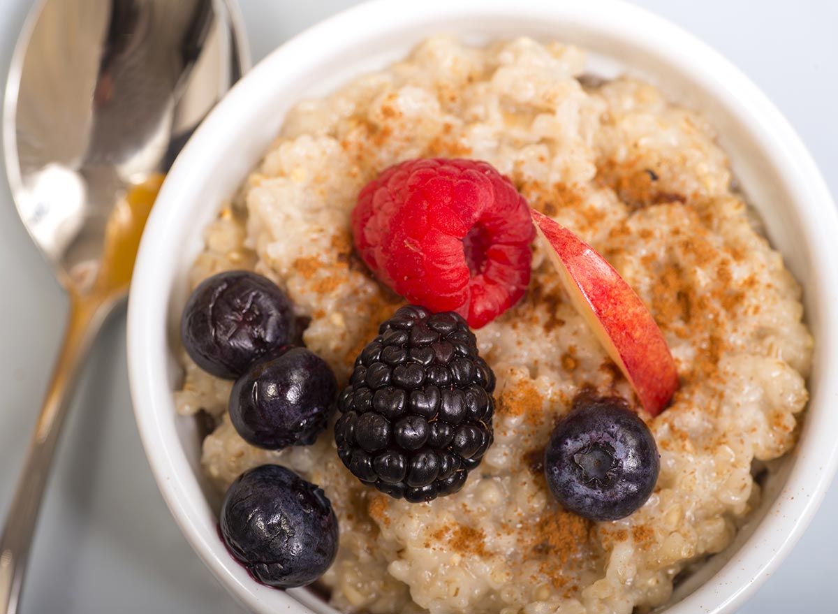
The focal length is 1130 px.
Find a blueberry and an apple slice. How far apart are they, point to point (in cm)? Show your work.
Blueberry: pixel (602, 460), depth: about 14.2 cm
Apple slice: pixel (613, 316), depth: about 14.5 cm
Gap in the image plane: about 1.8 cm
Depth gap = 14.5 - 14.2 = 0.3 cm
Total distance = sqrt(gap in the image plane^2 + depth gap^2) = sqrt(1.8^2 + 0.3^2) = 1.8 cm
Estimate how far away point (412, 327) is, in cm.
14.1
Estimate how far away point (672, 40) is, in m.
0.162
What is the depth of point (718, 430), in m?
0.150
